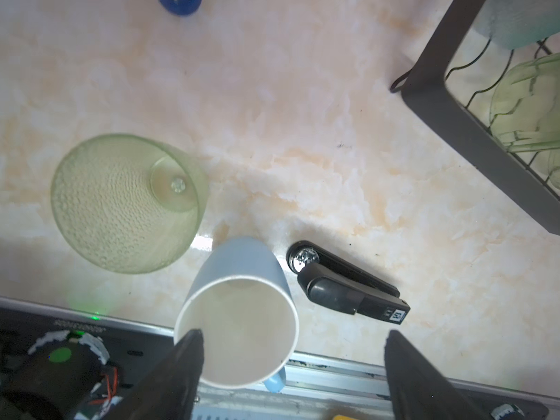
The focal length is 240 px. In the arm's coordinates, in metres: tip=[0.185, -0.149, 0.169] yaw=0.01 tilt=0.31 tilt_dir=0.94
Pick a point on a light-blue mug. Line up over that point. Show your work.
Light-blue mug: at (254, 353)
Where the gripper would land: (270, 269)
Error right in the picture ≈ -0.013 m
Error up in the picture ≈ -0.070 m
Picture right, in the arm's axes = (cos(yaw), sin(yaw)) = (cos(0.01), sin(0.01)) = (1.000, 0.010)
Picture up, in the arm's axes = (-sin(yaw), cos(yaw)) = (-0.010, 1.000)
Move = error right × picture right + error up × picture up = -0.013 × (1.000, 0.010) + (-0.070) × (-0.010, 1.000) = (-0.012, -0.070) m
New position = tip + move = (0.185, -0.149) + (-0.012, -0.070) = (0.173, -0.219) m
Distance to move = √((-0.012)² + (-0.070)²) = 0.071 m
Already lined up (within 0.02 m)? 0.071 ≥ 0.02, so no
